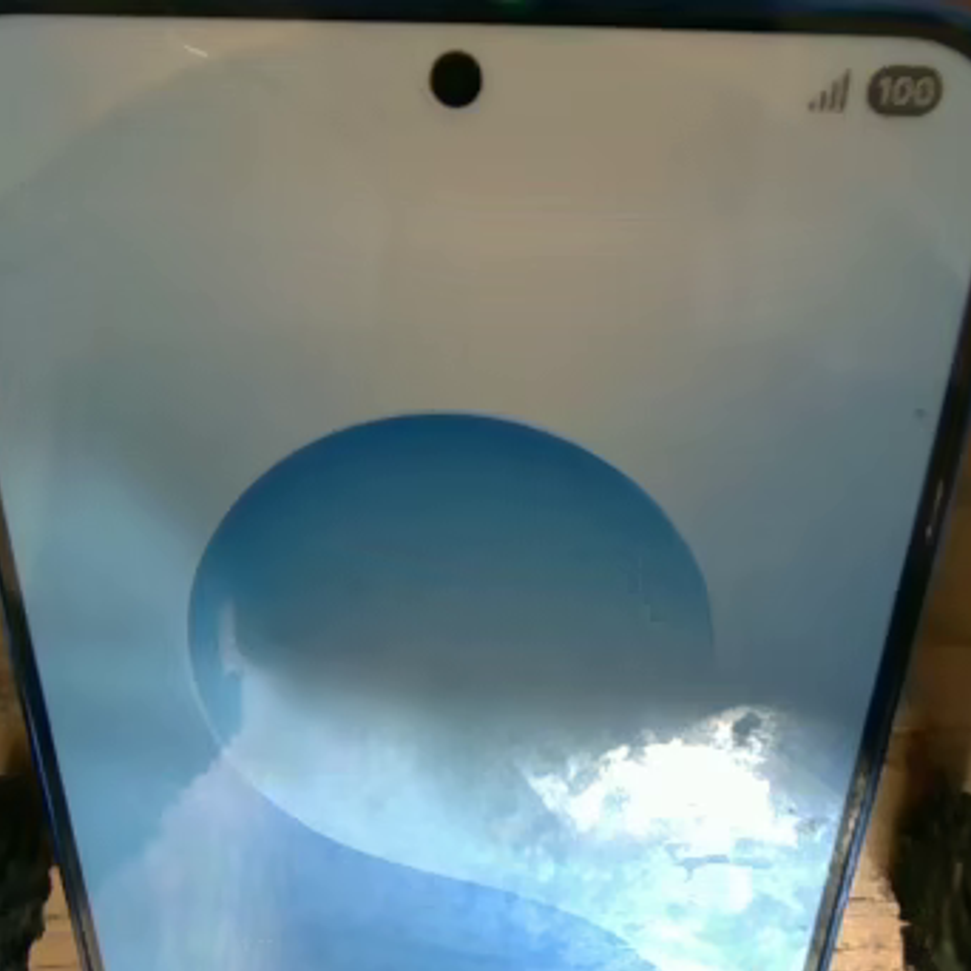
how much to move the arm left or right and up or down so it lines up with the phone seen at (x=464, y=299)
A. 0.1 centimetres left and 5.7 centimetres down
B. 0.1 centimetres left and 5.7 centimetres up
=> B
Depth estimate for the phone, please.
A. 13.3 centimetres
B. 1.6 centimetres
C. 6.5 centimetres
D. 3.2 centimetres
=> C
